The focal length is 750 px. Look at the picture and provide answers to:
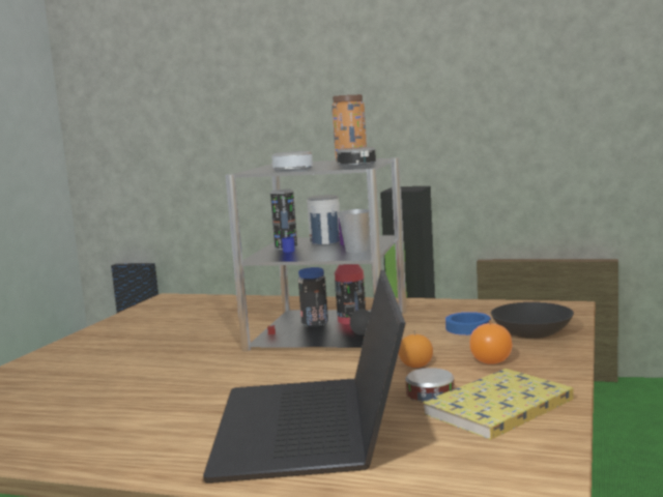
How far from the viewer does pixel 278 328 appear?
5.736ft

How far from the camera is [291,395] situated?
131.7cm

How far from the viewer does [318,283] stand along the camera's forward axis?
1.72 metres

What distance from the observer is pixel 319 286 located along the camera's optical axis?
172.4 centimetres

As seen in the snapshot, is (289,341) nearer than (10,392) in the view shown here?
No

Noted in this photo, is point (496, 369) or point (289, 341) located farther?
point (289, 341)

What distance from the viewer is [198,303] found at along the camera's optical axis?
6.785 ft

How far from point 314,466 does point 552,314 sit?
801 millimetres

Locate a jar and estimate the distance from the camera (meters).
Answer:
(348, 121), 1.664 meters

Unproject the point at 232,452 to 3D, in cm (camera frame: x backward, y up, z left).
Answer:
(-110.7, -30.0, 14.5)

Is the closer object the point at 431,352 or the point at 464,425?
the point at 464,425

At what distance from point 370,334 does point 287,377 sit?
0.24 m

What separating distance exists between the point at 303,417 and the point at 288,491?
0.698 feet

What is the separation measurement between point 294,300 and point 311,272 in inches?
12.86

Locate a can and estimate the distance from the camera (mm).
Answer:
(428, 383), 1257 mm

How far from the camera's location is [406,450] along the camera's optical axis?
3.592 feet

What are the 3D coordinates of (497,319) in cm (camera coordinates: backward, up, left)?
(-156.0, -15.0, -35.0)

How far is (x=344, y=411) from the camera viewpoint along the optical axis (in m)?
1.22

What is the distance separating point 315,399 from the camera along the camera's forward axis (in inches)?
50.65
